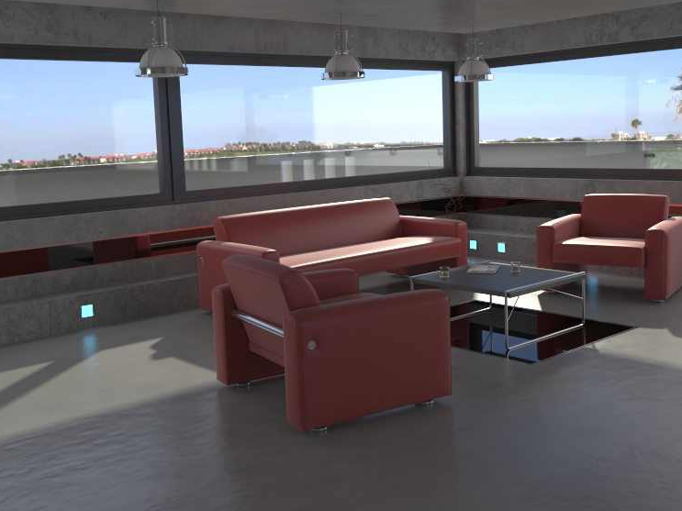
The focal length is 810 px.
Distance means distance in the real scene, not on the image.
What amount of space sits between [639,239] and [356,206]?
276cm

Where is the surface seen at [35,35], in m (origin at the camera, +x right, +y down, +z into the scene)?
(-2.61, -1.88, 6.82)

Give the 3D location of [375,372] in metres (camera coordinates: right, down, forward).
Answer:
(0.19, 0.65, 4.55)

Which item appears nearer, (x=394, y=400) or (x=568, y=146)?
(x=394, y=400)

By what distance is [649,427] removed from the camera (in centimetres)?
439

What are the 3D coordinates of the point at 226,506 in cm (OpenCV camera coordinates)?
(-51, 110, 361)

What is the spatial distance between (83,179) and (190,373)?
2.69 m

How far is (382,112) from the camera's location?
984 centimetres

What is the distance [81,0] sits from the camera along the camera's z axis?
19.1 feet

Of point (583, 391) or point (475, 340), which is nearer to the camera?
point (583, 391)

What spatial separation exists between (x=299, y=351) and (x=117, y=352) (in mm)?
2444

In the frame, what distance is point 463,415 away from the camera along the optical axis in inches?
183

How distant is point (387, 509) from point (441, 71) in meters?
7.84

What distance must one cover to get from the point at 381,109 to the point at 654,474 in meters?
6.68

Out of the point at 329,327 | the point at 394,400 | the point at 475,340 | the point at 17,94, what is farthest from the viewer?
the point at 17,94

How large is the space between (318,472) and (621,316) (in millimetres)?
3828

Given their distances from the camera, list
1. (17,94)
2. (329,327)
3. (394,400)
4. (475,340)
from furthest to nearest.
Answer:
(17,94) → (475,340) → (394,400) → (329,327)

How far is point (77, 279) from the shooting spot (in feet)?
23.9

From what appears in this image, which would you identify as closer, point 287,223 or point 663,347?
point 663,347

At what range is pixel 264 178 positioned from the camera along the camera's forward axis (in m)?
8.76

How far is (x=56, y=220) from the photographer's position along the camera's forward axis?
280 inches

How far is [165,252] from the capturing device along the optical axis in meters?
7.86

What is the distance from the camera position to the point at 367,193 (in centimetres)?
959
